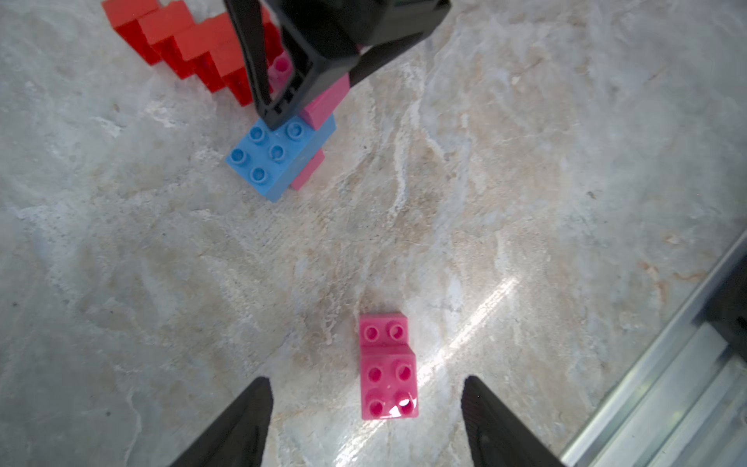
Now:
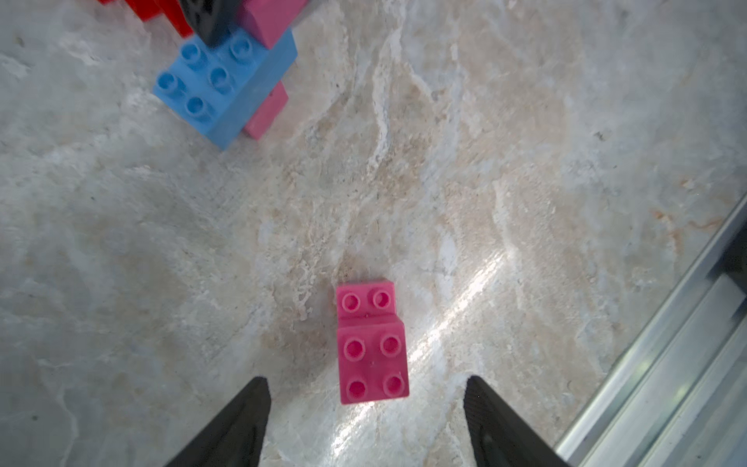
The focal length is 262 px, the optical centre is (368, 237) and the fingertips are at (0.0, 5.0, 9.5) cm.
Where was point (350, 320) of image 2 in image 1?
[369, 348]
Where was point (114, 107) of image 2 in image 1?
[185, 161]
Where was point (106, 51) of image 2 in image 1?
[181, 116]
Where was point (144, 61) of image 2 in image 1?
[211, 124]
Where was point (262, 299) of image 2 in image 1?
[295, 324]
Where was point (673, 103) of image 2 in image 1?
[659, 167]
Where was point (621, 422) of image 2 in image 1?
[608, 453]
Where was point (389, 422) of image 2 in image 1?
[399, 438]
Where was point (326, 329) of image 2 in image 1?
[347, 353]
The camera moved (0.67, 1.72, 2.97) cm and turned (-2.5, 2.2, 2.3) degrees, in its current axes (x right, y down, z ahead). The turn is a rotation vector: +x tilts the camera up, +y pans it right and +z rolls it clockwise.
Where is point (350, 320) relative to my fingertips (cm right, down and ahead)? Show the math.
Match in image 1: (369, 348)
Lens distortion: small, but non-square pixels can throw off triangulation
Estimated depth ≈ 12.9 cm
Right of the camera ≈ -0.9 cm
Down from the camera ≈ 3.8 cm
From the fingertips = (right, down, depth) - fingertips = (-0.9, 3.8, 12.9) - (0.0, 5.0, 9.5) = (-0.9, -1.2, 3.4) cm
Between the fingers? no
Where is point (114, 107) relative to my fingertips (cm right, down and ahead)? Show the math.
Match in image 1: (185, 161)
Lens distortion: small
With the camera's turn undone = (185, 161) rotated by (2.5, -2.2, -2.3) degrees = (164, 154)
Shift in x = 164 - 114 = 50 px
Pixels from centre = 164 - 368 = -204 px
Depth = (focal length · move right - pixels from centre · move ahead) / shift = (262 · 0.67 - (-204) · 2.97) / 50 = (175.54 - (-605.88)) / 50 = 781.42 / 50 = 15.6 cm
Right of the camera ≈ -15.1 cm
Down from the camera ≈ -7.3 cm
From the fingertips = (right, down, depth) - fingertips = (-15.1, -7.3, 15.6) - (0.0, 5.0, 9.5) = (-15.1, -12.3, 6.1) cm
Between the fingers? no
